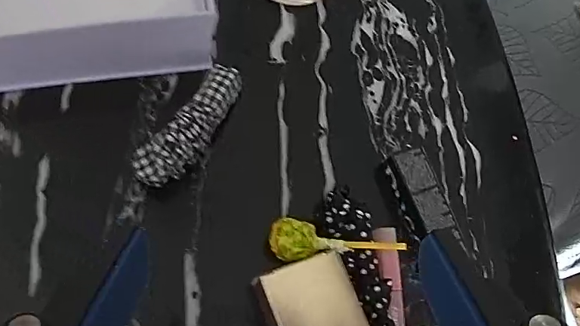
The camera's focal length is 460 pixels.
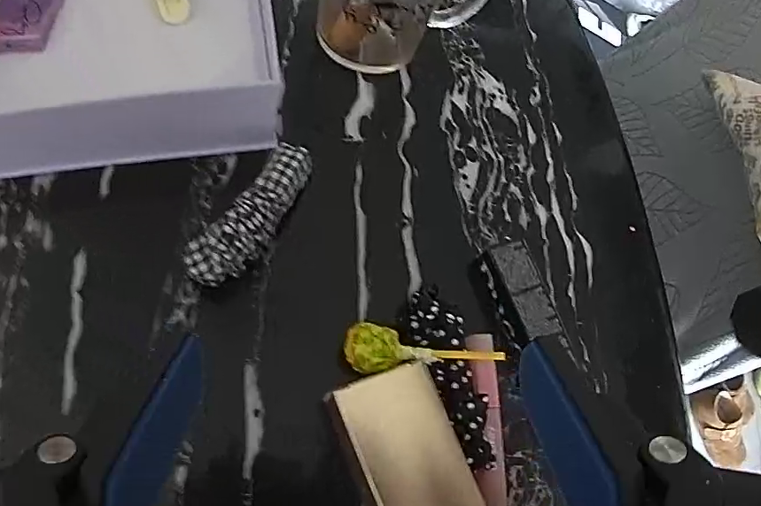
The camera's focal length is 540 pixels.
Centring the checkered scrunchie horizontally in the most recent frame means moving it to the right.
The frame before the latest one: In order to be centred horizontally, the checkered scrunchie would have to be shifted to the right.
